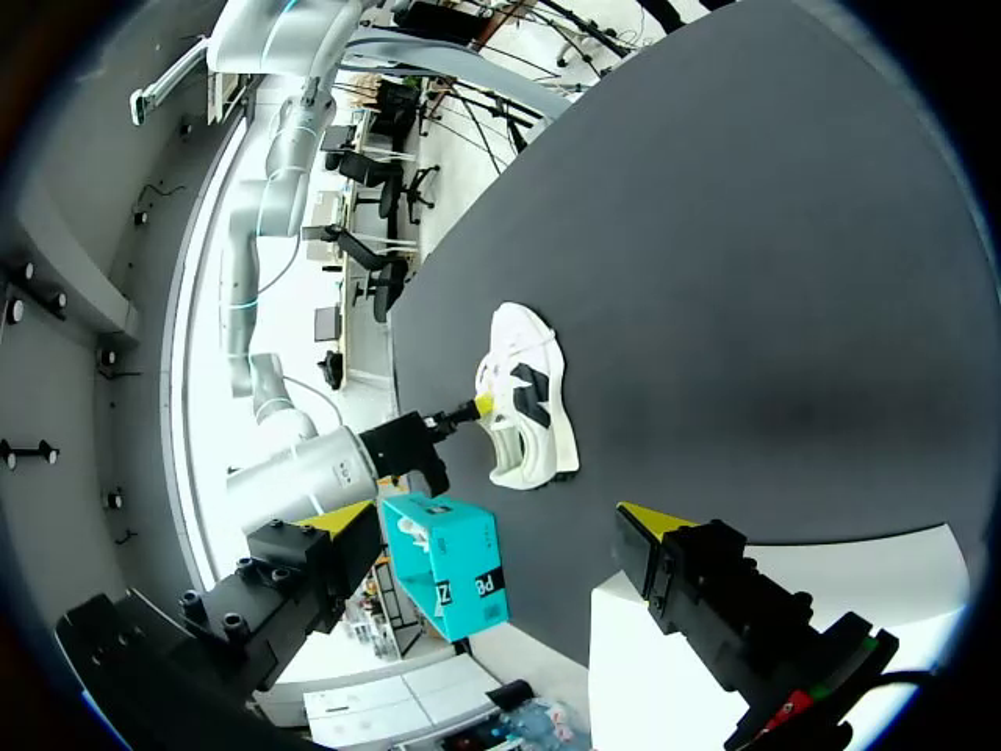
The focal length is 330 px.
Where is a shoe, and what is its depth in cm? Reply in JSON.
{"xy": [526, 423], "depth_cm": 43.8}
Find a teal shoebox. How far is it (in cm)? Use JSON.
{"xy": [454, 579], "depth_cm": 58.7}
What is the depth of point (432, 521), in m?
0.644
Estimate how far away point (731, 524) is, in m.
0.268
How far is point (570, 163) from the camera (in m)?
0.434
